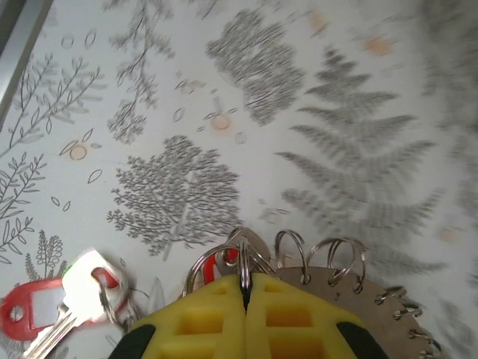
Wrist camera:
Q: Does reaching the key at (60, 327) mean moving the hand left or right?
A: left
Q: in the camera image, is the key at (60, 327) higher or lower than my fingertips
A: Lower.
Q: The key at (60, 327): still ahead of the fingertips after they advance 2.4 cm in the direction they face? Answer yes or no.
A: No.
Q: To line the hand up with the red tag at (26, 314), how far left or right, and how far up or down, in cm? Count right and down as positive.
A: (-9, 3)
